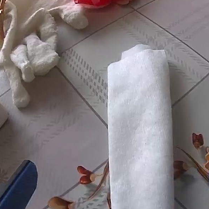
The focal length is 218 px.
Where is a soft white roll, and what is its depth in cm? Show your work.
Position in the image: (141, 157)
Edge pixels: (109, 165), (172, 165)
Span in the image = 172 - 109 = 63 px
True span ≈ 3.7 cm
Distance from the camera = focal length × true span / span in the image = 218 × 3.7 / 63 = 12.8 cm
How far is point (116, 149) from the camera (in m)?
0.129
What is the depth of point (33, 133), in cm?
14.7
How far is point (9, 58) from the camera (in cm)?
15.5
